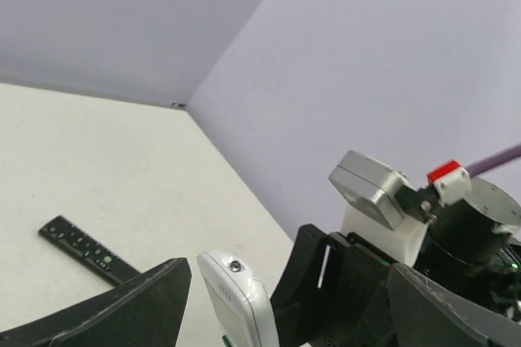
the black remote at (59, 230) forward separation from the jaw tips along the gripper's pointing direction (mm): 201
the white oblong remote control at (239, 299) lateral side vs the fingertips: left
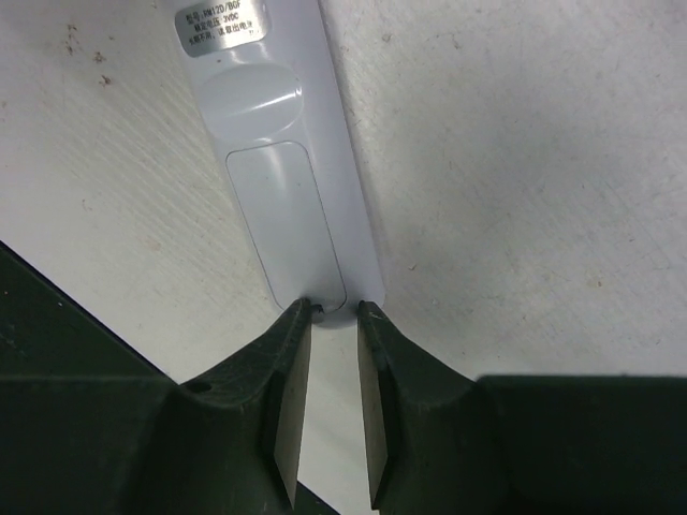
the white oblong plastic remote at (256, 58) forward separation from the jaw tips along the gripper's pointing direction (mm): 31
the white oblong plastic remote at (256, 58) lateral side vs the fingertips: left
